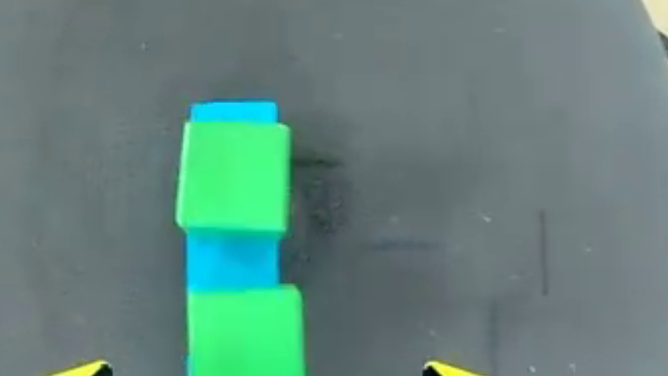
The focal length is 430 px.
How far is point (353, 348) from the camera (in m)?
0.164
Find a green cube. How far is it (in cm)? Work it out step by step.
Position in the image: (244, 334)
Opposite edges: (190, 348), (302, 343)
Size in the image = √((302 - 190)² + (348 - 343)²) = 112 px
Real size ≈ 2.9 cm
Depth = focal length × real size / size in the image = 430 × 2.9 / 112 = 11.1 cm
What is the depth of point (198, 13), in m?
0.190
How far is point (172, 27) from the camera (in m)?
0.187
